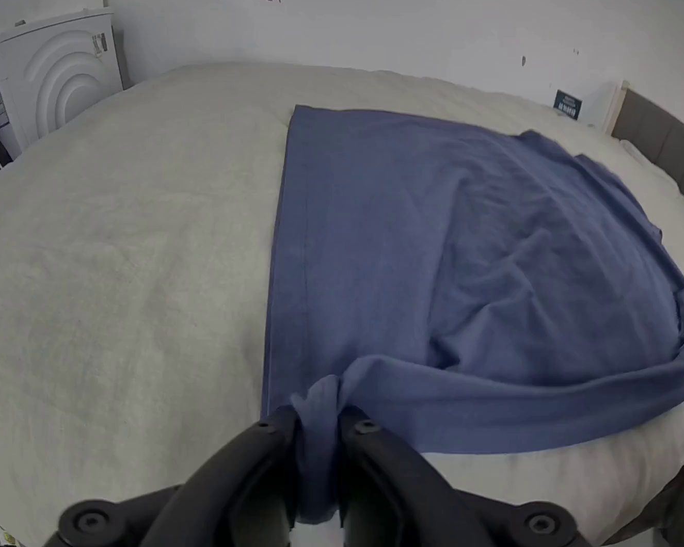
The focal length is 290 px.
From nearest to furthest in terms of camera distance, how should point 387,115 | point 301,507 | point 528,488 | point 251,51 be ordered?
point 301,507 < point 528,488 < point 387,115 < point 251,51

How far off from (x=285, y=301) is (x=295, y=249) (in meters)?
0.043

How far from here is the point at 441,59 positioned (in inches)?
34.51

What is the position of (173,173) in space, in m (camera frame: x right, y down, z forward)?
(-0.169, -0.103, 0.254)

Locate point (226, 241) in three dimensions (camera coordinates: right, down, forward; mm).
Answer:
(-81, -23, 197)

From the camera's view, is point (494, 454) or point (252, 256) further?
point (252, 256)

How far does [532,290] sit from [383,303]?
0.376 ft

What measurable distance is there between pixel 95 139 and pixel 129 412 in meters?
0.460

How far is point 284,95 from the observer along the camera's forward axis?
0.458 m

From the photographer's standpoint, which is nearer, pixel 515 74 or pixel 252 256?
pixel 252 256

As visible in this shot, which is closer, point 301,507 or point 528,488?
point 301,507

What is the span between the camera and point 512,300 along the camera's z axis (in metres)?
0.179

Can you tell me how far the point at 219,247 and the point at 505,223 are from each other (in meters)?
0.239

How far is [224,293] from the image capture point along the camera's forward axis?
0.548ft

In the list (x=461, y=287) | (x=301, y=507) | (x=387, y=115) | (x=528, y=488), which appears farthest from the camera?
(x=387, y=115)

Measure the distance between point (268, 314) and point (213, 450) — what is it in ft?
0.262

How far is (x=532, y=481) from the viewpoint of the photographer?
112 mm

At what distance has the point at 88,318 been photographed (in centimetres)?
13.9

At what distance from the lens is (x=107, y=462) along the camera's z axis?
0.091 meters

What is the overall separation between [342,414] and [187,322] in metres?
0.105

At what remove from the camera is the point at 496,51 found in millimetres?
834

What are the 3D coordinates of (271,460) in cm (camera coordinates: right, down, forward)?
(-1.8, 5.1, 6.8)

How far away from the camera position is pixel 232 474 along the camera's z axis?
5.8 cm
